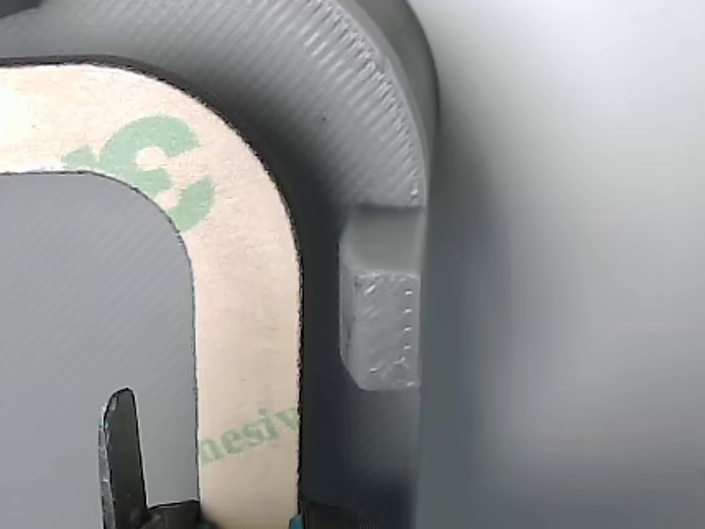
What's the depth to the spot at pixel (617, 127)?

0.171 meters.

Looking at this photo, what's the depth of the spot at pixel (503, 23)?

0.168 meters.

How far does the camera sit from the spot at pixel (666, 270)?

0.179 meters.

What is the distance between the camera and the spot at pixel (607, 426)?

0.189 meters.

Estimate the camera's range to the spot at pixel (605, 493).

0.193 meters.

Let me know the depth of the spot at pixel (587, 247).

0.178 meters.

